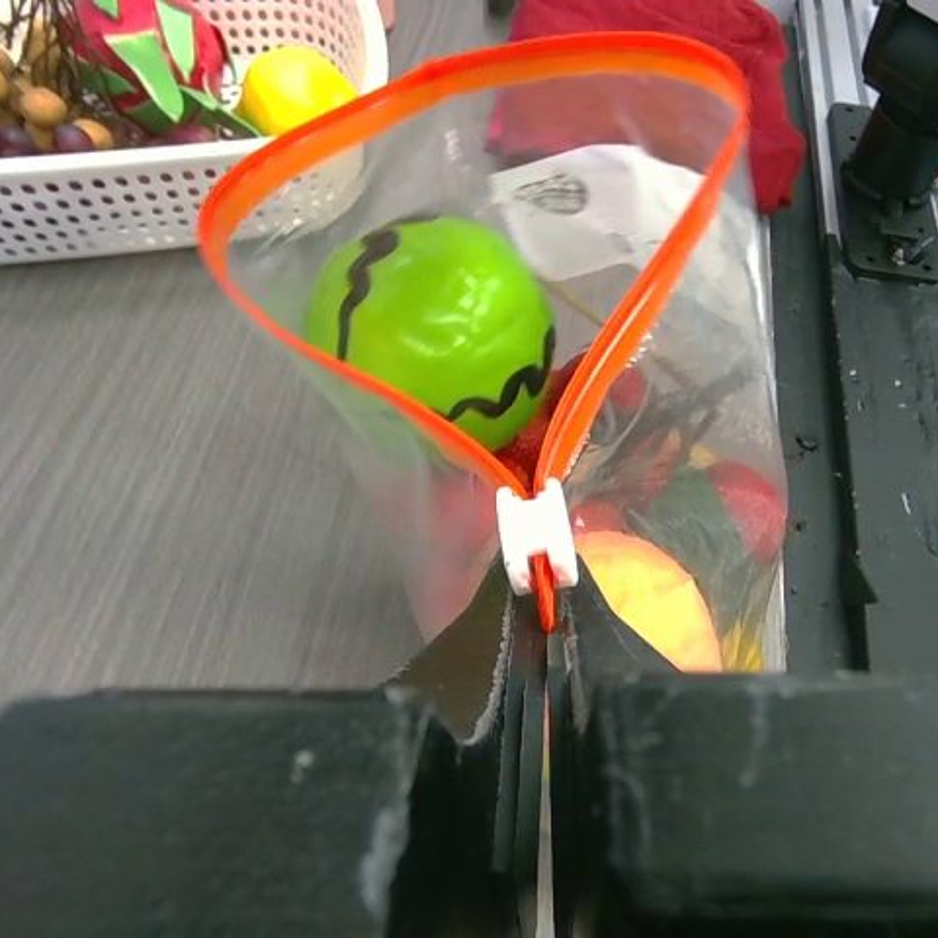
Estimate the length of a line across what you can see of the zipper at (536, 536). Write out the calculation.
True size ≈ 1.0 cm
Edges: (501, 543), (571, 531)
Size in pixels = √((571 - 501)² + (543 - 531)²) = 71 px
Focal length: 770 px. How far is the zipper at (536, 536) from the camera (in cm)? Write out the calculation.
Depth = focal length · true size / size in pixels = 770 · 1.0 / 71 = 10.8 cm
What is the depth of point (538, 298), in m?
0.244
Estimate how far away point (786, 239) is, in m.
0.551
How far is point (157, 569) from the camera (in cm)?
37.1
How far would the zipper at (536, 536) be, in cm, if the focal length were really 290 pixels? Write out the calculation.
Depth = focal length · true size / size in pixels = 290 · 1.0 / 71 = 4.1 cm
